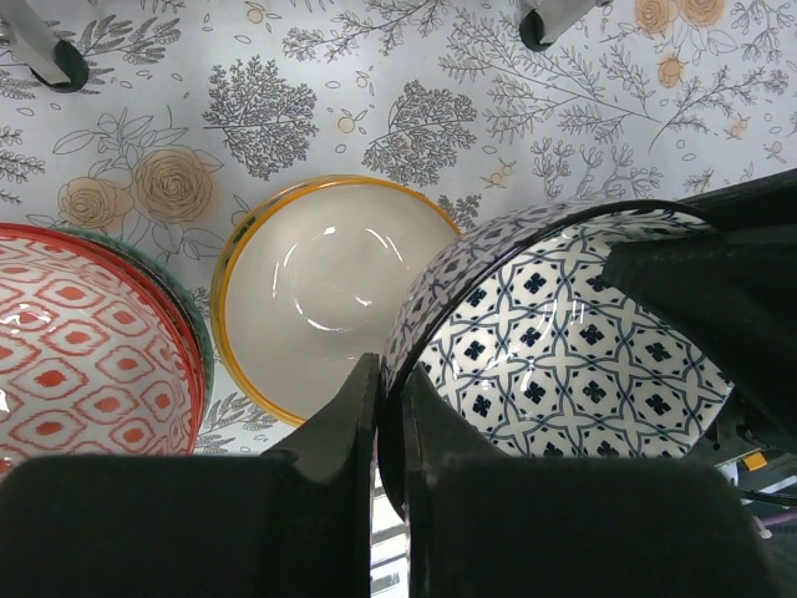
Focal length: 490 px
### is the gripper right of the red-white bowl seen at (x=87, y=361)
Yes

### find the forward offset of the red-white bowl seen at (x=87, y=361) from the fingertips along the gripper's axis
0.028 m

